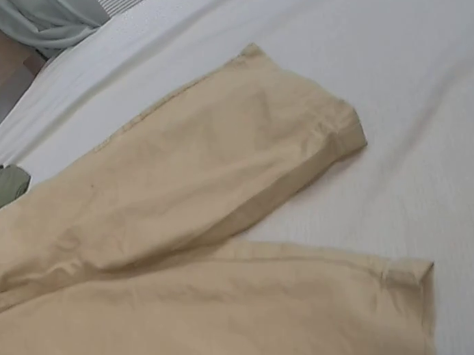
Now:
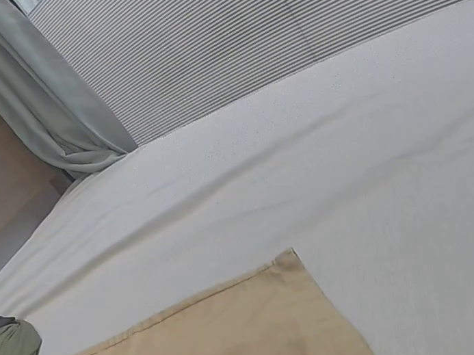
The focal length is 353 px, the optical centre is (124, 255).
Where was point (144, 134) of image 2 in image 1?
[117, 7]
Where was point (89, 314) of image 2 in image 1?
[74, 141]
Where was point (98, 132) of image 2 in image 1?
[70, 6]
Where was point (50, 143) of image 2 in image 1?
[22, 22]
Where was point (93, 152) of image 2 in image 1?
[66, 27]
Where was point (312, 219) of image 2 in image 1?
[273, 26]
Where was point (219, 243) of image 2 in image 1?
[190, 60]
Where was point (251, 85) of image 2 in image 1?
out of view
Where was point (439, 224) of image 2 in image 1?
[381, 11]
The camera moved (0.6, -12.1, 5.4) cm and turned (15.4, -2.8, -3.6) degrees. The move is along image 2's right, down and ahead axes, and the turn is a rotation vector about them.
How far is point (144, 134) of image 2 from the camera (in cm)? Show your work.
Match in image 1: (117, 7)
Lens distortion: too large to triangulate
Depth by eye ≈ 131.5 cm
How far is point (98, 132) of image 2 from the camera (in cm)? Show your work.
Match in image 1: (70, 6)
Lens distortion: too large to triangulate
Depth by eye ≈ 127.5 cm
